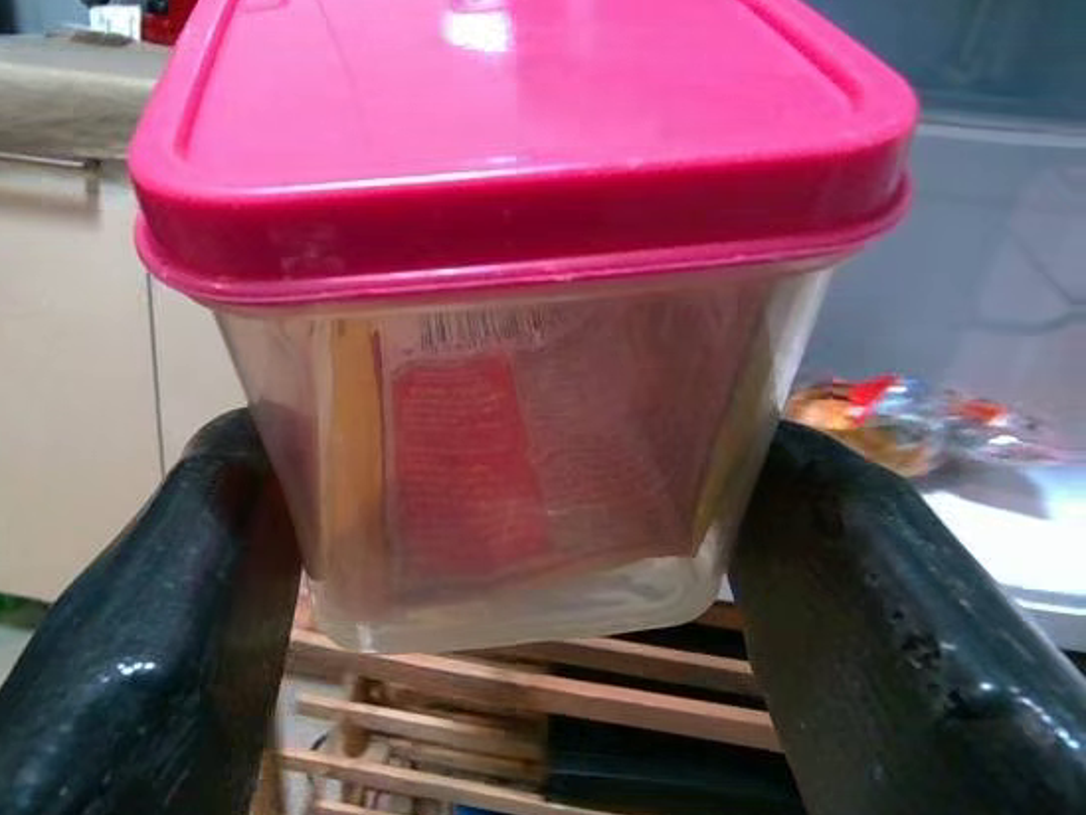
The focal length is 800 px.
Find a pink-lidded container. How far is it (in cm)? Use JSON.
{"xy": [513, 250], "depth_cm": 6.0}
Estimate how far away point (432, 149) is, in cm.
6.1
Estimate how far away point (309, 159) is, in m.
0.06
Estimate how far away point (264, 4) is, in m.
0.09
